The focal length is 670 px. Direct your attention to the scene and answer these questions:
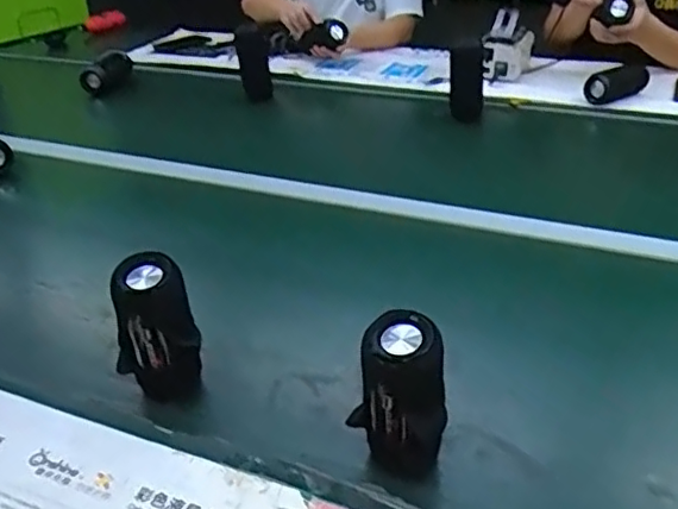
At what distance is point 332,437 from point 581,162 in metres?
1.099

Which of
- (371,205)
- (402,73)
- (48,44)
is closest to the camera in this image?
(371,205)

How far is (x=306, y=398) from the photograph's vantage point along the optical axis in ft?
2.259

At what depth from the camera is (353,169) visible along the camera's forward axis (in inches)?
62.95

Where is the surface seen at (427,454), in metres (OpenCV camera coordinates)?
(0.076, 0.172, 0.572)

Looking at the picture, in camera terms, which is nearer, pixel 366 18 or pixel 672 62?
pixel 672 62

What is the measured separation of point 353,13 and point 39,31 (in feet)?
3.353

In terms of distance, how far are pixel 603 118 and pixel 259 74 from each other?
29.59 inches

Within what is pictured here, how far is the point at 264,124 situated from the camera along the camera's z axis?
1.534 m

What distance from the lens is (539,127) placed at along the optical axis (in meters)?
1.512

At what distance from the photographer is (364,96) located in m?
1.538

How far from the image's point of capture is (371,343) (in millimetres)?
533

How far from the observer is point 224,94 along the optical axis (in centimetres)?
145.5

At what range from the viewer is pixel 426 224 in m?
1.190

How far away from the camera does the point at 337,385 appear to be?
69.4cm

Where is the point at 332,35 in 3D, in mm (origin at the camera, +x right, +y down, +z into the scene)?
(-16, -543, 1646)

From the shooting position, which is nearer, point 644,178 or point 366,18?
point 644,178

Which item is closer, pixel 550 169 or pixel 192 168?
pixel 192 168

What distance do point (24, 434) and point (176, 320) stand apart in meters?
0.179

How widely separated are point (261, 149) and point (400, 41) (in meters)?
0.679

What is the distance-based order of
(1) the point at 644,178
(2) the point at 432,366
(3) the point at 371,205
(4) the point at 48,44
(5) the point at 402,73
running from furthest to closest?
(4) the point at 48,44 > (5) the point at 402,73 > (1) the point at 644,178 > (3) the point at 371,205 > (2) the point at 432,366

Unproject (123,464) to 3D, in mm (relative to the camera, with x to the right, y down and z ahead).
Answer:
(-194, 189, 598)

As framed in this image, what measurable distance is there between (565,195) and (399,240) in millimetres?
490
